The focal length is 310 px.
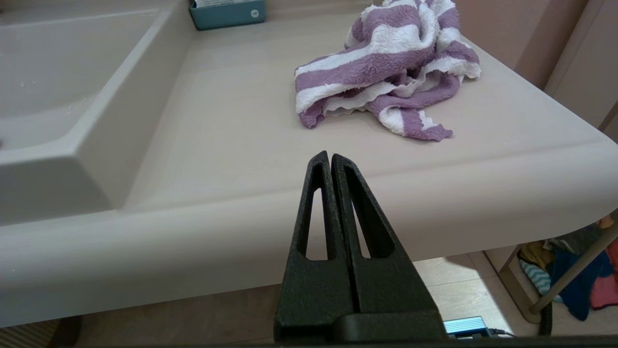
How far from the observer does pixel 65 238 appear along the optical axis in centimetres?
21.1

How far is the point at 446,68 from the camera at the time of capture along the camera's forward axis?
288 millimetres

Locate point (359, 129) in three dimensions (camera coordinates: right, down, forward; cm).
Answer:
(4.2, -4.0, 27.2)

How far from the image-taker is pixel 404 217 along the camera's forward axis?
221mm

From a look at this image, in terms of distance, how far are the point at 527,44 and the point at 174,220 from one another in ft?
1.953

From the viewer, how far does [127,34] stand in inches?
15.78

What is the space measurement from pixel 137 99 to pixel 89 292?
16.2 centimetres

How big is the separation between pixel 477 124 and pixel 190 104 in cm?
27.3

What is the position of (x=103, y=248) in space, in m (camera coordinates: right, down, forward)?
(-0.141, 0.049, 0.209)

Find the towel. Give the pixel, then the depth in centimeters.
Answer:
(386, 72), 26.5 centimeters

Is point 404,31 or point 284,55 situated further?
point 284,55

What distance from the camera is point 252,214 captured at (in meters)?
0.213

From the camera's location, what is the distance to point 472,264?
100.7cm

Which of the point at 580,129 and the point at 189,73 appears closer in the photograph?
the point at 580,129

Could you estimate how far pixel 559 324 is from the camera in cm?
86.5

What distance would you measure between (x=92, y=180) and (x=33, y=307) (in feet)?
0.361

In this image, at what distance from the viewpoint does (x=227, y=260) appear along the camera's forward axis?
219 millimetres

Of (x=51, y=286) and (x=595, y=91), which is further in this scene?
(x=595, y=91)
